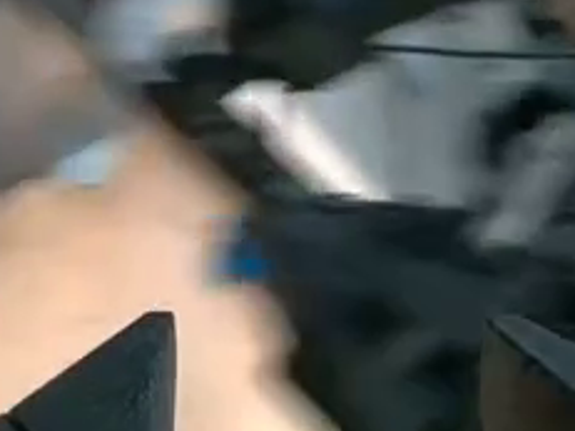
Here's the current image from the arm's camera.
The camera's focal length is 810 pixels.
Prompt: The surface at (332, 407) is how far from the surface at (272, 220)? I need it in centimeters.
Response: 6.4 cm

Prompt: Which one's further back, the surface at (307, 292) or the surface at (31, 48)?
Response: The surface at (31, 48)

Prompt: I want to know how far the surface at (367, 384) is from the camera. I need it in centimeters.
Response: 22.4 cm

